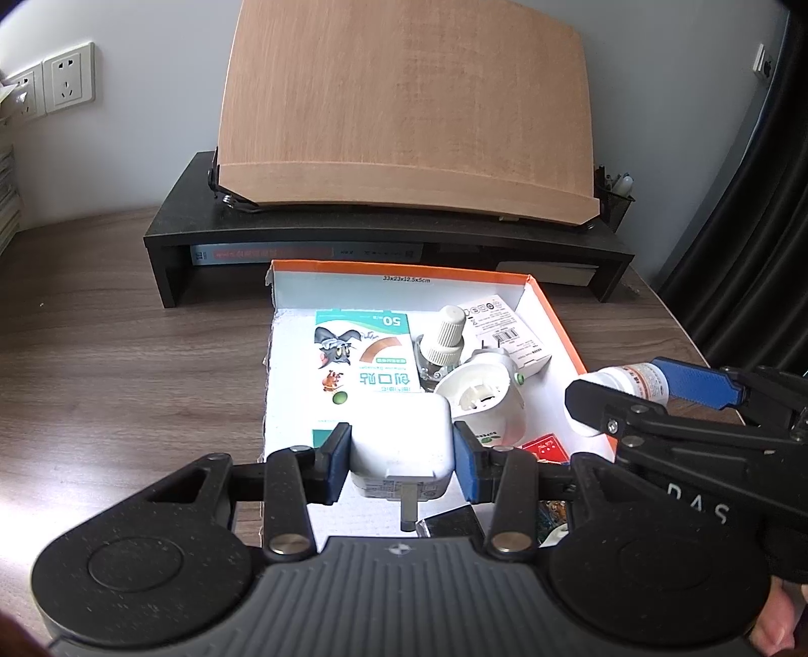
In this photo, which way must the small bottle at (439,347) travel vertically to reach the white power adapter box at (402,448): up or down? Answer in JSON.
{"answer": "down"}
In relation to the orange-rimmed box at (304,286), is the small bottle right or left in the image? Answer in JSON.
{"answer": "right"}
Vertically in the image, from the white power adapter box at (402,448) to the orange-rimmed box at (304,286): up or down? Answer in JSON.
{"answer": "up"}
